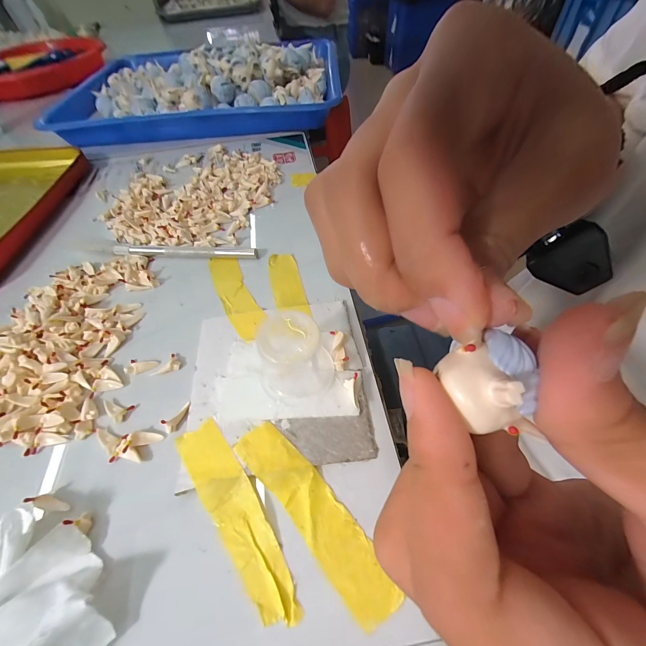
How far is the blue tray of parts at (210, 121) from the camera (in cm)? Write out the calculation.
Endpoints: (38, 120), (343, 96)
Physical span ≈ 38.8 cm
Span in pixels = sqrt((343 - 38)^2 + (120 - 96)^2) = 306 px
Focal length ≈ 290 px
Depth = focal length * physical span / span in pixels = 290 * 38.8 / 306 = 36.8 cm
